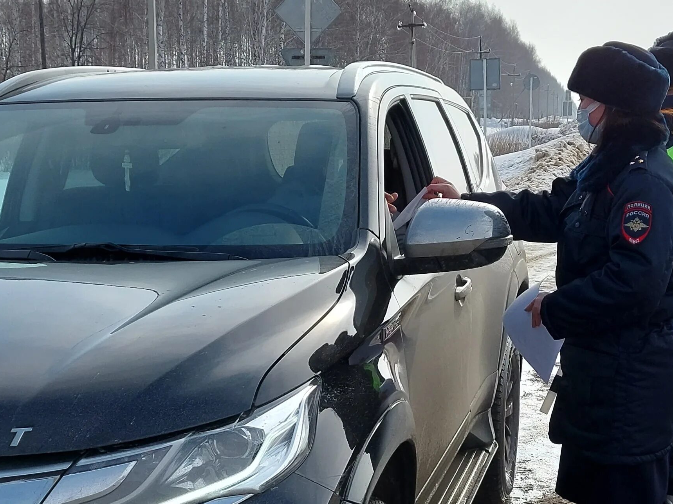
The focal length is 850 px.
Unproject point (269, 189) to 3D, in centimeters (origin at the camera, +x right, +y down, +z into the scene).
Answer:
(-19, -18, 247)

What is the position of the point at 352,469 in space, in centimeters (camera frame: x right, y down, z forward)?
(3, 42, 165)

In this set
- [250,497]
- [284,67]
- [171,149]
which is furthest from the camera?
[284,67]

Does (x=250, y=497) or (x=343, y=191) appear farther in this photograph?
(x=343, y=191)

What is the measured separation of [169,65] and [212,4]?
248 inches

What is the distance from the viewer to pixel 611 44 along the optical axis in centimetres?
266

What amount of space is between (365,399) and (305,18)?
9240 millimetres

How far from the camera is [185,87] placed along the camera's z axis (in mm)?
2821

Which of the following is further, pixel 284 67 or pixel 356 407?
pixel 284 67

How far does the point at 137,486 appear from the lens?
4.49 ft

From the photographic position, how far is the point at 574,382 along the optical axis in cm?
271

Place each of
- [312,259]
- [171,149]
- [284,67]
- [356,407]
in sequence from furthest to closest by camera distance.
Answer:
1. [284,67]
2. [171,149]
3. [312,259]
4. [356,407]

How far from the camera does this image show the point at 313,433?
5.21 ft

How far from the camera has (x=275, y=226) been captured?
7.75ft

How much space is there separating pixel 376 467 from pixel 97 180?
1.32m

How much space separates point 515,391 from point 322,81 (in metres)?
2.02

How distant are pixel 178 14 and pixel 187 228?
153 ft

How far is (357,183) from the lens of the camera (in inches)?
94.1

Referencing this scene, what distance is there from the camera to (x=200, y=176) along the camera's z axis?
8.26ft

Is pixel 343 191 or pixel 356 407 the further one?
pixel 343 191

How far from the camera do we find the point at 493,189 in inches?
165

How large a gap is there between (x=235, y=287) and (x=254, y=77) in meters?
1.23

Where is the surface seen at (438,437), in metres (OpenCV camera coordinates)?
(0.30, 0.54, 2.47)
